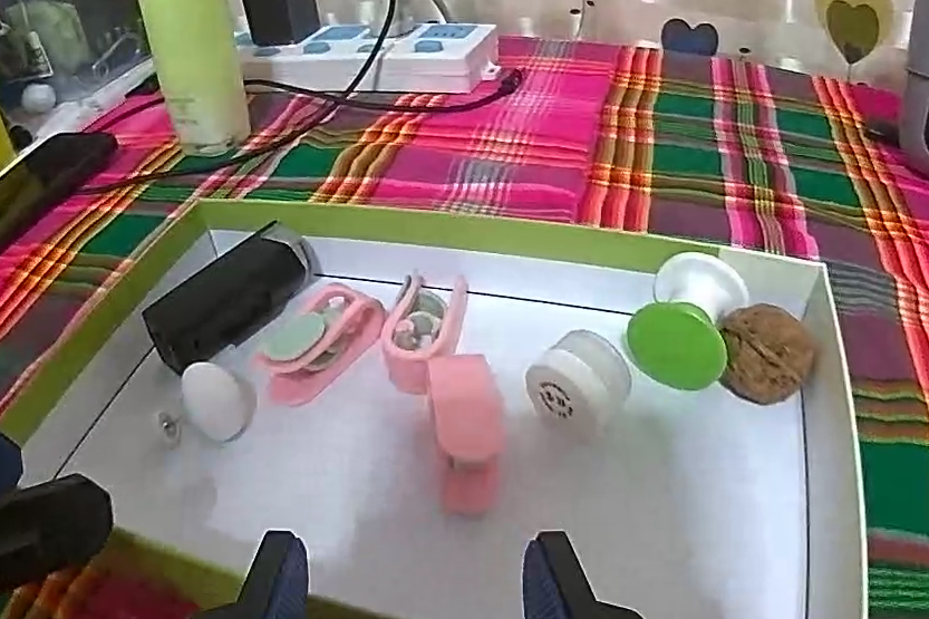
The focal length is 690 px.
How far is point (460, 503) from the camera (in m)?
0.18
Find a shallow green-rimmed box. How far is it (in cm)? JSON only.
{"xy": [842, 477], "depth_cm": 15.0}
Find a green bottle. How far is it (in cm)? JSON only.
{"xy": [190, 42], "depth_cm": 33.4}
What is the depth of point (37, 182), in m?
0.37
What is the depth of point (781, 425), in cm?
19.3
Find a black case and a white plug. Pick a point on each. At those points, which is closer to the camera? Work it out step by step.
Black case: at (220, 306), depth ≈ 23.3 cm
White plug: at (214, 399), depth ≈ 20.7 cm
Compare the depths: 20.7 < 23.3
Answer: white plug
